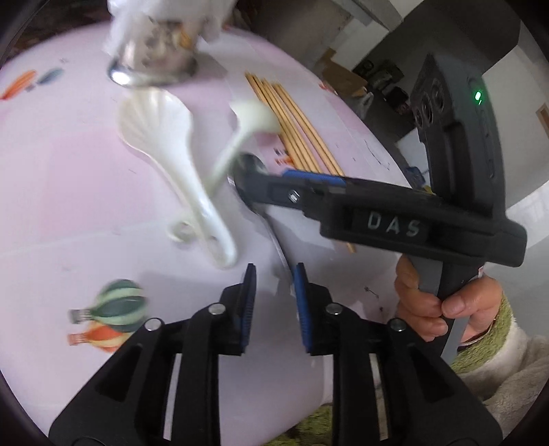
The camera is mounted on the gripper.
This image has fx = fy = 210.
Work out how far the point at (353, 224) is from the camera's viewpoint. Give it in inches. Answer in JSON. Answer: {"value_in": 2.9}
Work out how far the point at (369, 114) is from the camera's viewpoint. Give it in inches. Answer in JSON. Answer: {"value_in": 85.8}
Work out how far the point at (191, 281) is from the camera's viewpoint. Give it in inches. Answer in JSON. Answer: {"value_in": 4.6}
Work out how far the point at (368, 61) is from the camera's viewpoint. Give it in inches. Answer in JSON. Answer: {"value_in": 124.3}
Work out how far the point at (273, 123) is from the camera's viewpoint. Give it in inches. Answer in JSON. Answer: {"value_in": 7.5}
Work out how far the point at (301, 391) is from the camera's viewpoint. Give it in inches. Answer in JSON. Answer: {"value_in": 4.4}
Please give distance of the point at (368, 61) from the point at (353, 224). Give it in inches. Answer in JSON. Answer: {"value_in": 192.0}
